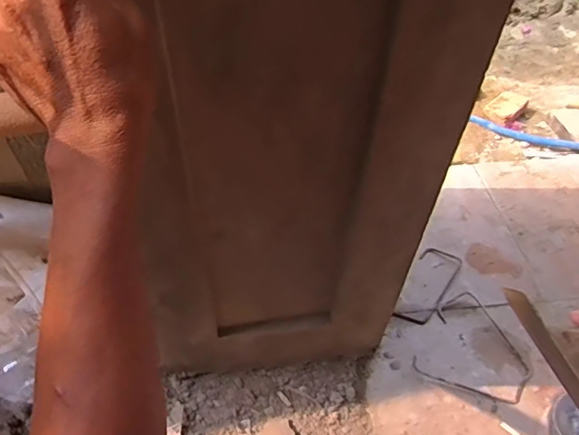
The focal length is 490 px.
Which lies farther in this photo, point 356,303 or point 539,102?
point 539,102

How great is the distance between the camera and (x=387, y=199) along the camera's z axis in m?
0.532

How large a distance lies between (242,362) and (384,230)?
33.5cm

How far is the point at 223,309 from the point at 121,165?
1.395ft

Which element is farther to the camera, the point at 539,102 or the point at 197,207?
the point at 539,102

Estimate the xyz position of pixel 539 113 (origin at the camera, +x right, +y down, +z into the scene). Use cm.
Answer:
(70.7, -29.4, 138.3)

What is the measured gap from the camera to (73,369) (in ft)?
0.845

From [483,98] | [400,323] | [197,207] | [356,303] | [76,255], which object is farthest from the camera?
[483,98]

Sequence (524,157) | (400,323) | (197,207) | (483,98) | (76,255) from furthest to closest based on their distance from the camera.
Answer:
(483,98) > (524,157) > (400,323) > (197,207) > (76,255)

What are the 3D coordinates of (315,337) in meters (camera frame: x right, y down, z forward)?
(0.040, 0.182, 0.742)

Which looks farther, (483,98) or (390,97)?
(483,98)

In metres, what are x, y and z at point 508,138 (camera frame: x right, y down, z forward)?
(0.573, -0.207, 1.283)

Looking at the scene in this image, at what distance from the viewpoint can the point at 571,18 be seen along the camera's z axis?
1.934 metres

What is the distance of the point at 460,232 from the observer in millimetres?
1027

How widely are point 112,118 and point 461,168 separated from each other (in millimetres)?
1013

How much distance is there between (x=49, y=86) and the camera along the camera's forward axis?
26.3 cm

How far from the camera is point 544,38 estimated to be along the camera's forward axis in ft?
6.075

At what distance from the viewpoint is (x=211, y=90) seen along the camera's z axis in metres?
0.400

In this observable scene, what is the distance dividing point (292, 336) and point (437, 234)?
43.3 centimetres

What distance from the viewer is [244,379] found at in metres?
0.777

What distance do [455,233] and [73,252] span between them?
88.8 centimetres

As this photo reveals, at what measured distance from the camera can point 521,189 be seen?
1.102 m

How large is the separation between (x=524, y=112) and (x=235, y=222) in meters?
1.164
